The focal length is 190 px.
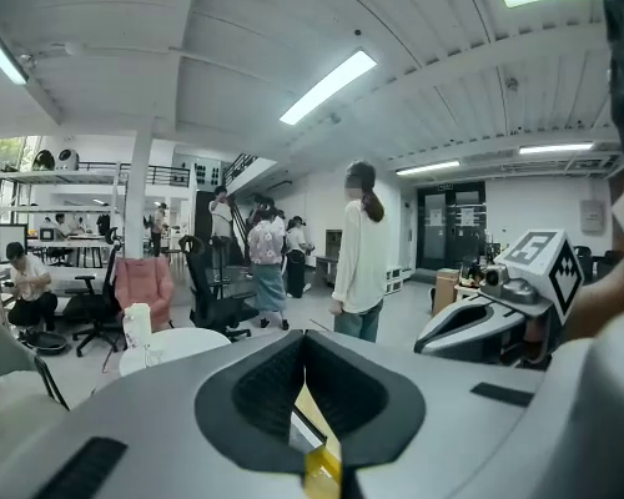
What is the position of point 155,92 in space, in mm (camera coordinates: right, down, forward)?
(-1874, -1867, 1405)

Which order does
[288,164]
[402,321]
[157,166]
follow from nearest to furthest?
[402,321]
[288,164]
[157,166]

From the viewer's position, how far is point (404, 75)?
1379mm

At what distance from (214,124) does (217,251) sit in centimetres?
196.5

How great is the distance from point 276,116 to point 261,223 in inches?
62.98

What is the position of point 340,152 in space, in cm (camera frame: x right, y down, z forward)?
(56.8, -189.6, 342.3)

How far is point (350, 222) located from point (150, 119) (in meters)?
3.22

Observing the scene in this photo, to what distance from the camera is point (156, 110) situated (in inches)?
68.16

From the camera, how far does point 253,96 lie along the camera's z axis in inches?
71.18

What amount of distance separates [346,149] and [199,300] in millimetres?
3368

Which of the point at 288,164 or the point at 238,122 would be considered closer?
the point at 238,122

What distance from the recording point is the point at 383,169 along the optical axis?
3.68 metres

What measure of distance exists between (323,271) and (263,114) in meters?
3.38

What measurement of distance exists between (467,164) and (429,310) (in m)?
2.92

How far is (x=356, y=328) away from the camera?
1.08 m

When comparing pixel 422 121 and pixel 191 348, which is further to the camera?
pixel 422 121

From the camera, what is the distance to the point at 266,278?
2153 mm

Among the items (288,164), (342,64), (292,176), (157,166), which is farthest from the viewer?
(157,166)

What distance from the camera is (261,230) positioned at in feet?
6.61

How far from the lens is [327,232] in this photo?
4.06 metres

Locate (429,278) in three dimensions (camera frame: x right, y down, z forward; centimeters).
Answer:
(305.5, 78.9, 449.3)

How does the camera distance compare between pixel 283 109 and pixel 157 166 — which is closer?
pixel 283 109

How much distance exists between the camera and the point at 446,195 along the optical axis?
14.130 ft
